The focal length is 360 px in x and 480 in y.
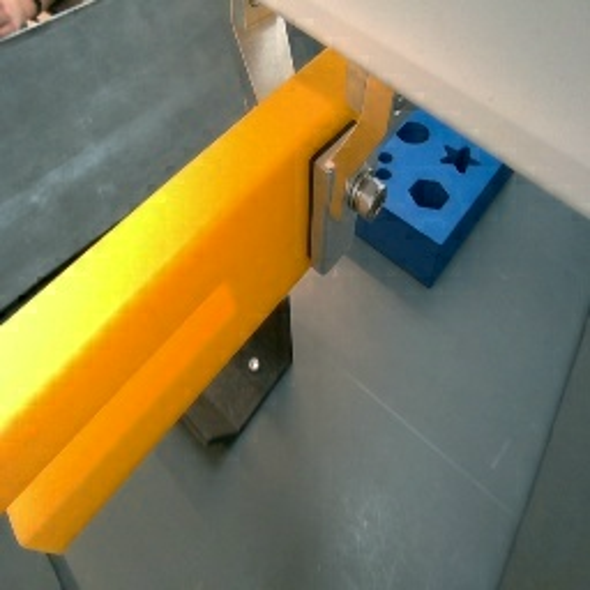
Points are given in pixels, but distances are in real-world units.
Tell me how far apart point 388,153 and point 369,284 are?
0.133 metres

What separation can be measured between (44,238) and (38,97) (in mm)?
135

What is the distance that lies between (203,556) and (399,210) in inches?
12.15

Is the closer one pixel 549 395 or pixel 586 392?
pixel 586 392

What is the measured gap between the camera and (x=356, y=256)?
0.427 meters

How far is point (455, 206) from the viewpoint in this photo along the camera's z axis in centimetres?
38.6

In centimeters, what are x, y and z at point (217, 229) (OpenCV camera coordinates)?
(-2.2, -1.6, 11.4)

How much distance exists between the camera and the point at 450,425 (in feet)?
1.038

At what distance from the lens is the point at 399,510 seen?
0.931 ft

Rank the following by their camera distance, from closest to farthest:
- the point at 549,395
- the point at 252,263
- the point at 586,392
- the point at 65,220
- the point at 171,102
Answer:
1. the point at 252,263
2. the point at 586,392
3. the point at 549,395
4. the point at 65,220
5. the point at 171,102

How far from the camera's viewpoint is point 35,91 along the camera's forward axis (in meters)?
0.444

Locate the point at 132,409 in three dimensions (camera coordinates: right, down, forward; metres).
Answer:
(-0.054, 0.030, 0.123)

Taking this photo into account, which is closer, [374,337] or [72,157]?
[374,337]

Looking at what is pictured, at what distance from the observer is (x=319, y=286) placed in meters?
0.407

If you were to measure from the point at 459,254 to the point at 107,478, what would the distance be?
40.5cm

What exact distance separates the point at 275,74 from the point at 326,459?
0.786 ft

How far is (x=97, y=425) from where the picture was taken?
118 millimetres

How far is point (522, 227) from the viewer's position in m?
0.436

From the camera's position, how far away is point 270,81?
0.480ft

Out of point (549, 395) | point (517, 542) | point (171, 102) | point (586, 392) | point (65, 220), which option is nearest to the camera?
point (517, 542)

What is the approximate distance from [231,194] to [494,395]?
31.1 centimetres

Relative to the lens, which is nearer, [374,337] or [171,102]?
[374,337]

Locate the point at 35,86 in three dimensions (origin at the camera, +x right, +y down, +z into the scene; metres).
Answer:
(-0.315, -0.196, 0.445)
